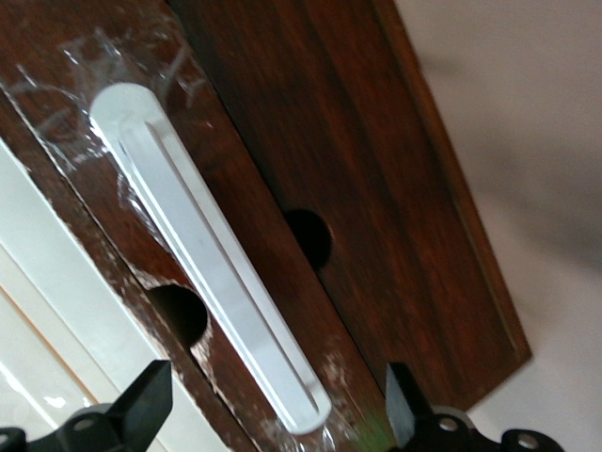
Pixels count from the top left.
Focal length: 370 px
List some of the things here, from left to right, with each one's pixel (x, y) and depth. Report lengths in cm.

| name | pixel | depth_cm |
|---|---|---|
| white plastic handle | [129, 119] | 16.3 |
| dark brown wooden drawer | [316, 130] | 20.9 |

